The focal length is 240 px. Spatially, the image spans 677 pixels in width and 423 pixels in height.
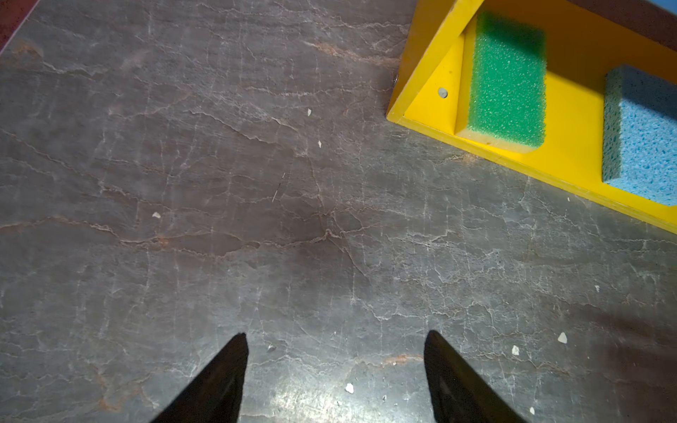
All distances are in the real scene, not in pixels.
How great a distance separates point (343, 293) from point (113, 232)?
175mm

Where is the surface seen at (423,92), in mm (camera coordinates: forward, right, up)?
(217, 79, 100)

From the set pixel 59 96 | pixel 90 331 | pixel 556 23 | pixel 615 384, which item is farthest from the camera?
pixel 556 23

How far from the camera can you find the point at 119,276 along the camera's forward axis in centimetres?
16.9

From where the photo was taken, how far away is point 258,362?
0.172 metres

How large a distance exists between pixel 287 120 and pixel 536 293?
26.2 centimetres

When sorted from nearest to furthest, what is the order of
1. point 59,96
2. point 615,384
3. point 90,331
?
point 90,331 < point 59,96 < point 615,384

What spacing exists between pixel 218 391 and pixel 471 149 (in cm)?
24.5

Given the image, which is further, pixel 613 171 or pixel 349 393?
pixel 613 171

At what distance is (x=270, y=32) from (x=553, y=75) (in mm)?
282

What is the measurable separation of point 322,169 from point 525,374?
0.232 metres

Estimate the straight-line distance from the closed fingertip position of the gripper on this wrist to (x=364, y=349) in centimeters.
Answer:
10.4

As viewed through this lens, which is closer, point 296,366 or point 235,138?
point 296,366

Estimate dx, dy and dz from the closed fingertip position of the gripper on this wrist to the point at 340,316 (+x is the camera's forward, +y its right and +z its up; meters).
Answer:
(0.090, 0.003, -0.028)

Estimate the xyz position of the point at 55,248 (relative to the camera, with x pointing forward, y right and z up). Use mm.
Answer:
(167, -197, -25)

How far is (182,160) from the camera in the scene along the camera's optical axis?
18.9 cm

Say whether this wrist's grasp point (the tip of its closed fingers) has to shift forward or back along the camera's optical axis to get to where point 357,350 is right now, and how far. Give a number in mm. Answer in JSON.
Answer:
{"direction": "forward", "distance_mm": 88}

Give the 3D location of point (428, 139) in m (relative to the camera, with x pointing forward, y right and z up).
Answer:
(0.223, 0.086, 0.062)

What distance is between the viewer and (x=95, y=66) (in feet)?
0.631

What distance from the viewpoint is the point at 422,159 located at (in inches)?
8.61

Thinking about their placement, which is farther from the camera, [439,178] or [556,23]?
[556,23]

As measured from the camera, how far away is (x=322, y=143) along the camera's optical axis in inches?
8.18

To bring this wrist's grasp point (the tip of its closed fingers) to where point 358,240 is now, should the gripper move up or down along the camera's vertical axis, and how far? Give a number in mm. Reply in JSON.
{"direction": "up", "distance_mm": 27}

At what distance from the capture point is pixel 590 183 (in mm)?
226

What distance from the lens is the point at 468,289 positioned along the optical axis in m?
0.203

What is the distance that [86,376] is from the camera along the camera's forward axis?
0.156 metres

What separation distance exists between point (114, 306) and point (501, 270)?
0.998ft
